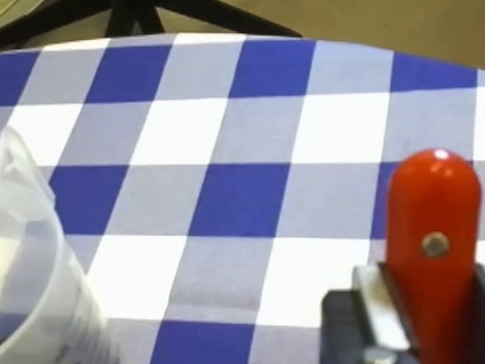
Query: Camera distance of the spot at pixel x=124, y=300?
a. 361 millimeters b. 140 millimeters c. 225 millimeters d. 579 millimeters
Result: a. 361 millimeters
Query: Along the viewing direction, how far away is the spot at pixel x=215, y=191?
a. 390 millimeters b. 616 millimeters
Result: a. 390 millimeters
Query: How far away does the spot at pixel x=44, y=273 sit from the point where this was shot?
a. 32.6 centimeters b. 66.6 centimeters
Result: a. 32.6 centimeters
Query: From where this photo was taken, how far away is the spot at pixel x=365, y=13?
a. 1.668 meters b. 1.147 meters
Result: a. 1.668 meters
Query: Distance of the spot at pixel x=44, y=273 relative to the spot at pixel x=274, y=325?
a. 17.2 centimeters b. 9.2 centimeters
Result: b. 9.2 centimeters
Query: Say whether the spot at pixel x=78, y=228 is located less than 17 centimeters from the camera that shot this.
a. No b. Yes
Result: a. No
